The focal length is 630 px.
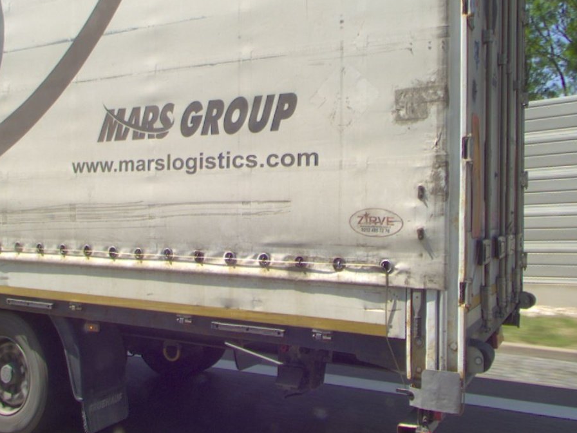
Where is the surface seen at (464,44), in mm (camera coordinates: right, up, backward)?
(748, 713, -2832)

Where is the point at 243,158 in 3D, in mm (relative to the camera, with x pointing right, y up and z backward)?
(-237, 285, -3233)

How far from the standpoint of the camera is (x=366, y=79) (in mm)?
2999

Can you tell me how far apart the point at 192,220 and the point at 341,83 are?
1034 mm

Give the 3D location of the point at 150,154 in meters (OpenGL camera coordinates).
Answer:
(-0.78, 0.33, -3.49)

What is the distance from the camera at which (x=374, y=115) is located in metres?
2.98

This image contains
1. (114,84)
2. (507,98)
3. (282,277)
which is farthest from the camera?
(114,84)

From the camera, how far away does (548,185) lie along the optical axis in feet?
10.4

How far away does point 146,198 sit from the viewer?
3498mm

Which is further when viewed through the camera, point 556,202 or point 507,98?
point 556,202

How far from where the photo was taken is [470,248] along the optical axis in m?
2.80

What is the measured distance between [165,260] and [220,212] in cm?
42

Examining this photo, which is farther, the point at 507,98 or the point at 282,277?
the point at 282,277

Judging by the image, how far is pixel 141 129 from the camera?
3.50m

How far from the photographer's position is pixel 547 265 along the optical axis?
294cm

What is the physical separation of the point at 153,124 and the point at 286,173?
0.85 meters

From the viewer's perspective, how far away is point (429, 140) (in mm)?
2892

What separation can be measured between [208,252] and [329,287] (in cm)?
70

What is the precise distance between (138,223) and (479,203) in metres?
1.78

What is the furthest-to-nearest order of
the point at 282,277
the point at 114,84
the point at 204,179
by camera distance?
1. the point at 114,84
2. the point at 204,179
3. the point at 282,277

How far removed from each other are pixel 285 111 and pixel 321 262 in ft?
2.38

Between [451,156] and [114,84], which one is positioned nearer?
[451,156]

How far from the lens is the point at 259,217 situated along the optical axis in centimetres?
320
